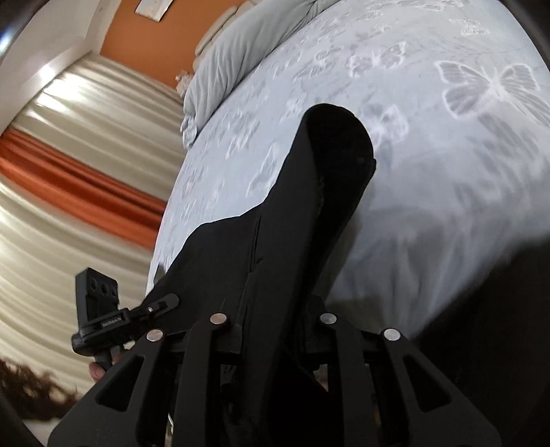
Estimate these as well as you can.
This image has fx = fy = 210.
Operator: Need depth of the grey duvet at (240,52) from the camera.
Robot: 77.9 cm.
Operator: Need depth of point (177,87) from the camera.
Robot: 191.1 cm.
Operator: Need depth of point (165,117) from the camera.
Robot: 189.4 cm.
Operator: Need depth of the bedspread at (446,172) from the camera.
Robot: 11.9 cm.
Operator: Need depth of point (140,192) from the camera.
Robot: 152.0 cm.
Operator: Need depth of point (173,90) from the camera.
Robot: 207.8 cm.
